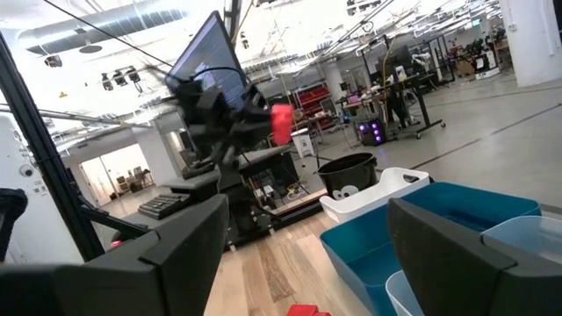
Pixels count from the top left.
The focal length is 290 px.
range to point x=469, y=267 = 6.6 centimeters
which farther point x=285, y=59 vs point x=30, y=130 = point x=285, y=59
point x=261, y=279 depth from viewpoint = 54.8 centimeters
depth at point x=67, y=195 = 65.1 centimeters
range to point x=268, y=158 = 129.4 centimeters
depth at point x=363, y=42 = 517.3 centimeters
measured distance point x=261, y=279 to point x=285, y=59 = 492.0 centimeters
